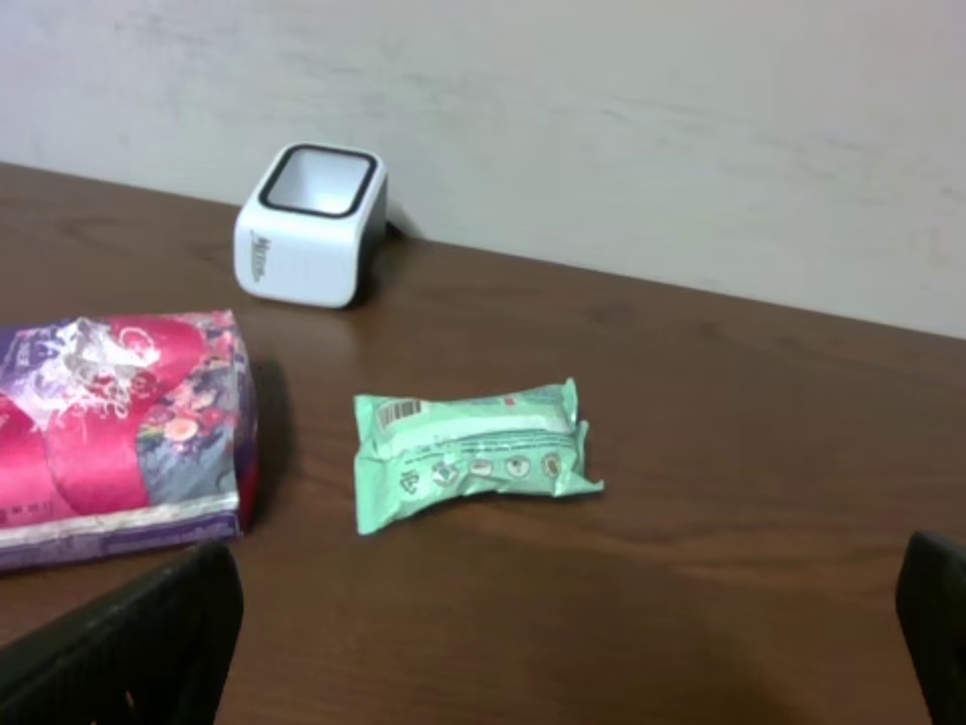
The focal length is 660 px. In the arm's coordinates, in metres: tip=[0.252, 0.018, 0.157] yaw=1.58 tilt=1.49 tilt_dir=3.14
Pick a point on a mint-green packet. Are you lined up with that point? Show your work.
Mint-green packet: at (447, 450)
Spot straight below the gripper: below the image
Gap right in the image: about -0.039 m
Gap up in the image: about 0.192 m
Image right, in the arm's axes = (cos(yaw), sin(yaw)) = (cos(1.58), sin(1.58)) = (-0.009, 1.000)
Image up, in the arm's axes = (-sin(yaw), cos(yaw)) = (-1.000, -0.009)
Move = gap right * image right + gap up * image up = -0.039 * (-0.009, 1.000) + 0.192 * (-1.000, -0.009) = (-0.192, -0.041) m
Goal = tip + move = (0.252, 0.018) + (-0.192, -0.041) = (0.060, -0.023) m
Length of the move = sqrt((-0.192)^2 + (-0.041)^2) = 0.196 m
Lined up (within 0.02 m)? 0.196 >= 0.02, so no
